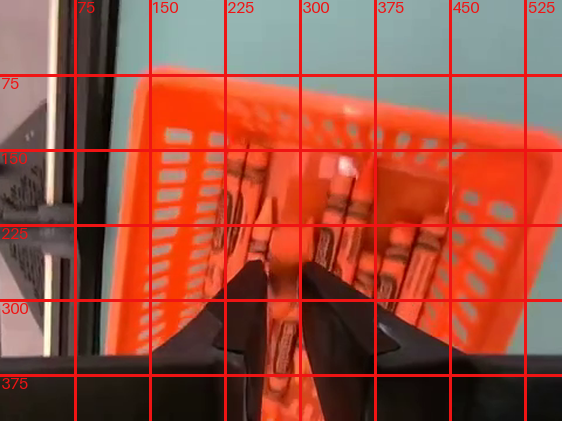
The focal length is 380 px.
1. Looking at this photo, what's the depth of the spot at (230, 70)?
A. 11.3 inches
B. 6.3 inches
B
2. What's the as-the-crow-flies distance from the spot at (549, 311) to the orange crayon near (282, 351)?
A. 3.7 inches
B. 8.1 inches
A
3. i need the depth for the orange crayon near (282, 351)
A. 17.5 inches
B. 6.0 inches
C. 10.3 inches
B
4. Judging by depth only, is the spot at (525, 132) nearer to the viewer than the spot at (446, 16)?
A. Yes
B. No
A
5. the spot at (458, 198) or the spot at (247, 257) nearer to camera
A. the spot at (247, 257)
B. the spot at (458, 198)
B
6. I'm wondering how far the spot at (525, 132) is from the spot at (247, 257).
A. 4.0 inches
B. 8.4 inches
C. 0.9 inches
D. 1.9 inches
A
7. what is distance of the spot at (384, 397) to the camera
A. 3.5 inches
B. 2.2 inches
B
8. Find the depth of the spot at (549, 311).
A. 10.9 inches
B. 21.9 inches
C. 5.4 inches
C
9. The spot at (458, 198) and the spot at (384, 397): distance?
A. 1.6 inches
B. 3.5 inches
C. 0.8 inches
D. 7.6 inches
B
